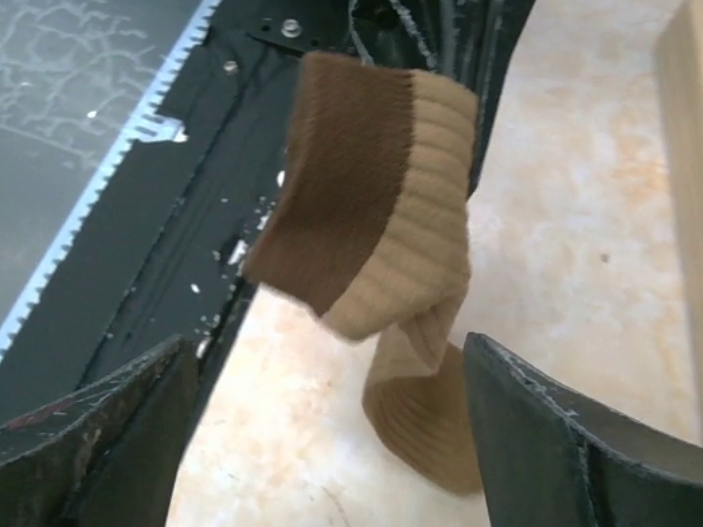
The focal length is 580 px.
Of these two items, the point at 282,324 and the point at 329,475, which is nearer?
the point at 329,475

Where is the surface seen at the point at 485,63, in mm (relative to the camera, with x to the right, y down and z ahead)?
(38, -56, 163)

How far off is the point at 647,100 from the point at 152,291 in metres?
0.366

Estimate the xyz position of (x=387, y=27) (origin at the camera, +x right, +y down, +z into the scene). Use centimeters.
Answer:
(1.2, -8.1, 19.9)

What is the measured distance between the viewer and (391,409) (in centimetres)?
32.3

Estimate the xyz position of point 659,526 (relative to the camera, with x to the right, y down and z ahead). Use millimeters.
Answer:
(32, 28, 61)

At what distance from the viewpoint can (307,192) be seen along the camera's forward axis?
14.7 centimetres

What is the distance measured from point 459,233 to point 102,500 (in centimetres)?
10.4

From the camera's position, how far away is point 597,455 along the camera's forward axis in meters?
0.077

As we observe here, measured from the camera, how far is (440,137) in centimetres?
15.0

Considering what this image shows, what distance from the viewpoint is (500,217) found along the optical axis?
1.263ft

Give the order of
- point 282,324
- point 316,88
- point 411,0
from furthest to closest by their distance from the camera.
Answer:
point 282,324 > point 411,0 > point 316,88

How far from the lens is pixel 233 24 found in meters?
0.442

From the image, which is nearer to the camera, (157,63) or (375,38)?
(375,38)

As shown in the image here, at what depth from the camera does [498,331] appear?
14.05 inches

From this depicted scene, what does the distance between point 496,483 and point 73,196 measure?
36.3cm

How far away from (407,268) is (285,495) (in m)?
0.224

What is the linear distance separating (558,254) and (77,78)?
1.201 feet

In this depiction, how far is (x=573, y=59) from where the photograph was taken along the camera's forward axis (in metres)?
0.429

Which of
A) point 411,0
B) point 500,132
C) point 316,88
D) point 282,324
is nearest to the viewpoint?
point 316,88

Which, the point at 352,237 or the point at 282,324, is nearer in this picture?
the point at 352,237

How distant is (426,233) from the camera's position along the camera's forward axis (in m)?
0.150

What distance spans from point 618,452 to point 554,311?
0.976 ft
